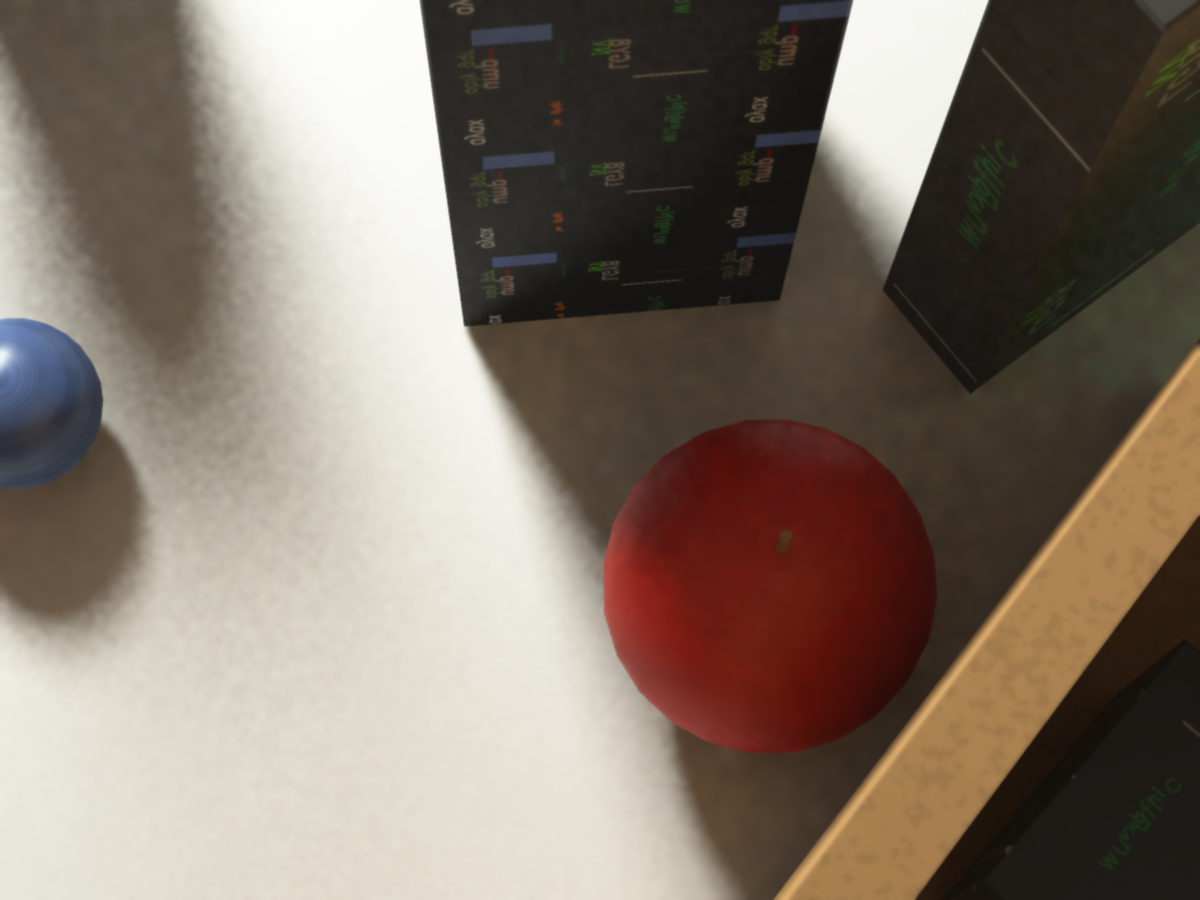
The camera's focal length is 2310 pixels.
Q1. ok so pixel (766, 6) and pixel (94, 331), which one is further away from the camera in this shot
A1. pixel (94, 331)

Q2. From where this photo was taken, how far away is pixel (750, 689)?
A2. 48.2 cm

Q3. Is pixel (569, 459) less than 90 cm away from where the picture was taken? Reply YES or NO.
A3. YES

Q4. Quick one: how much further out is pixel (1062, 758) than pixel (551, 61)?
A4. 9.9 cm

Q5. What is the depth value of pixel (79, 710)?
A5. 53.7 cm

